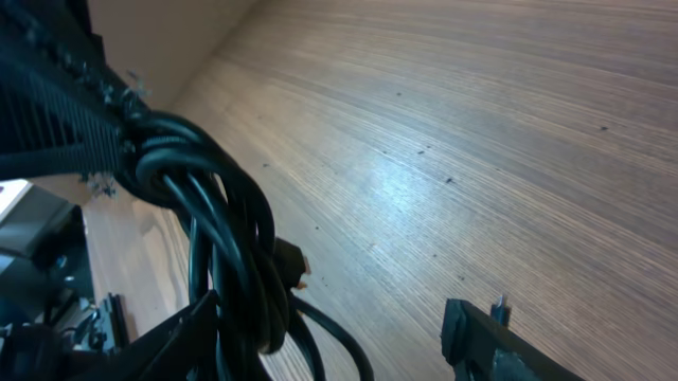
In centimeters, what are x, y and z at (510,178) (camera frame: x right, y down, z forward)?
(16.9, -1.1, 33.2)

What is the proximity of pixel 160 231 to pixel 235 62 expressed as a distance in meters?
0.402

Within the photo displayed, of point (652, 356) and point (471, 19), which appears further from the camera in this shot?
point (471, 19)

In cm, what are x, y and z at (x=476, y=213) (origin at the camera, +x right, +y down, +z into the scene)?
(13.7, 2.3, 33.4)

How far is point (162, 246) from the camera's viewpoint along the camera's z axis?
592mm

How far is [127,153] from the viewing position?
102 mm

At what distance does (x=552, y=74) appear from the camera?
0.357 m

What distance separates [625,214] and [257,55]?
0.680m

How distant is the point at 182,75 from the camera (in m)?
0.856

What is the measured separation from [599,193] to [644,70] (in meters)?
0.131

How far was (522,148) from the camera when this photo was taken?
0.338 meters

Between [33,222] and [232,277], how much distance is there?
2.600 meters

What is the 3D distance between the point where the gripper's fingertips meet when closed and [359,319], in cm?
27.1

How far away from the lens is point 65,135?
0.102 m

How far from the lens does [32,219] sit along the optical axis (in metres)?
1.999

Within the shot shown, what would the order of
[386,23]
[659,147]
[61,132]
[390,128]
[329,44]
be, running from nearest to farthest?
[61,132] → [659,147] → [390,128] → [386,23] → [329,44]

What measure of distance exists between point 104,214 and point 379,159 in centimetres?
68.4

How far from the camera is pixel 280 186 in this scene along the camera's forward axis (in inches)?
19.70

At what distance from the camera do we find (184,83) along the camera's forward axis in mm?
865

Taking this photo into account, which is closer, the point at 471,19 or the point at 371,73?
the point at 471,19

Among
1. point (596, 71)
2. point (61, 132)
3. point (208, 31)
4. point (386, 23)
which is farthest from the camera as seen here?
point (208, 31)

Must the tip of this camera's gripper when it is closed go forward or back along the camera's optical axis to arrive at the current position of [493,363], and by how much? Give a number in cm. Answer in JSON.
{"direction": "back", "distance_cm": 2.5}

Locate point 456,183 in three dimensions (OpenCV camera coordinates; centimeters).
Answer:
(12.6, -0.7, 35.9)

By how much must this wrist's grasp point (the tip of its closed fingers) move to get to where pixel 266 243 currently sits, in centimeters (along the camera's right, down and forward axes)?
(-2.2, -1.7, 1.6)

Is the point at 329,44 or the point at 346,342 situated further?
the point at 329,44

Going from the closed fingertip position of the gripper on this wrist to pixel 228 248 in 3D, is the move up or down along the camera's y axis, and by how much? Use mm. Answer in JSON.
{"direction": "up", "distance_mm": 18}

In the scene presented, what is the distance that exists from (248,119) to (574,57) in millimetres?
494
